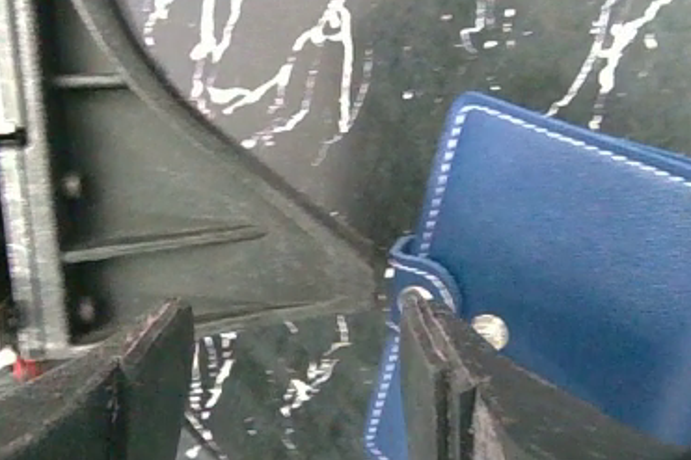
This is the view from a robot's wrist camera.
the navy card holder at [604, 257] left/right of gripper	right
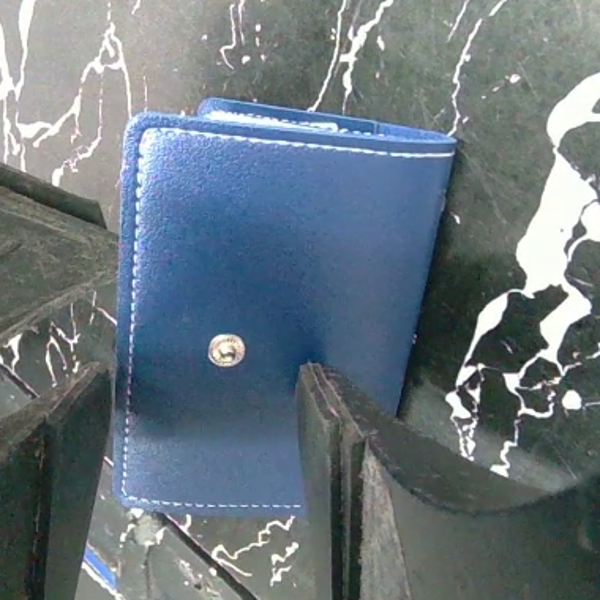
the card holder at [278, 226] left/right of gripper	right
